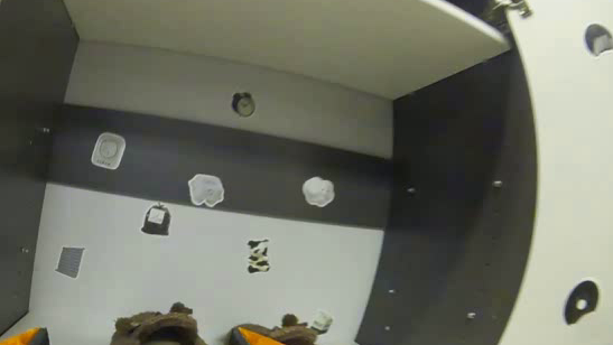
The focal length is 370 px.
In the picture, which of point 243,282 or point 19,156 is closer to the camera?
point 19,156

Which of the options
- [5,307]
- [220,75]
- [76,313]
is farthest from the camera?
[220,75]

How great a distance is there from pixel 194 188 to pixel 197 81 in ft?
0.56

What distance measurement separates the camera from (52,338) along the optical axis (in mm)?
305

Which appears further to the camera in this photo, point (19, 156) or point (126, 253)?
point (126, 253)

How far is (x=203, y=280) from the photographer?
446 millimetres

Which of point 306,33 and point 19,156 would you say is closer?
point 19,156

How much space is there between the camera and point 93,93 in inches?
15.80

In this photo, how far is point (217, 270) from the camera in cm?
45.6

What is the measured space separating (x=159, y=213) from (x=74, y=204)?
113 millimetres

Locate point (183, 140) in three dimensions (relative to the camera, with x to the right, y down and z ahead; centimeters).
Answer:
(-16.1, -4.8, 44.9)

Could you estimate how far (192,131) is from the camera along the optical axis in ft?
1.49

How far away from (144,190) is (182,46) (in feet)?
0.76

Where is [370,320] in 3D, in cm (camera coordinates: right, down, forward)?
(12.5, 25.5, 52.9)

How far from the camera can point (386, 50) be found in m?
0.44

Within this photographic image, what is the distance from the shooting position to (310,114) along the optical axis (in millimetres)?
536

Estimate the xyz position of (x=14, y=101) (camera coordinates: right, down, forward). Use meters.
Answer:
(-0.243, -0.075, 0.225)

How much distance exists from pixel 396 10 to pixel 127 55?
14.13 inches

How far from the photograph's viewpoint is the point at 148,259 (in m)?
0.42

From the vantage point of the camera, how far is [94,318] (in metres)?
0.38

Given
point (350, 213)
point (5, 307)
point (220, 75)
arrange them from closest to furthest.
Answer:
point (5, 307) → point (220, 75) → point (350, 213)

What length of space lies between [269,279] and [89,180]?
0.29m

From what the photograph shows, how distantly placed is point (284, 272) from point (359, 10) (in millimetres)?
390
